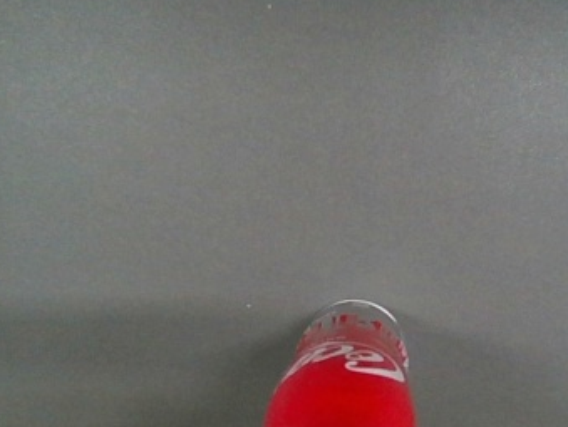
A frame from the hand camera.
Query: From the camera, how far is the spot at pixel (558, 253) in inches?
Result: 12.0 inches.
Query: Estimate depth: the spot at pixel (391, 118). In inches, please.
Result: 12.2 inches.
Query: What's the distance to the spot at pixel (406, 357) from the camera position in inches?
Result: 12.2 inches.
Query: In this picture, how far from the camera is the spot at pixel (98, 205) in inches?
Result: 13.0 inches.
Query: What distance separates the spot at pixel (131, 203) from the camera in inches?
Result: 12.9 inches.
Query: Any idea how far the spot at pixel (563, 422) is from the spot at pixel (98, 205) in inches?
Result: 10.2 inches.
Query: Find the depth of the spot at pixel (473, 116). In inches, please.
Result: 12.0 inches.
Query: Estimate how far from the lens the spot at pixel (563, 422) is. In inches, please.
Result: 12.1 inches.
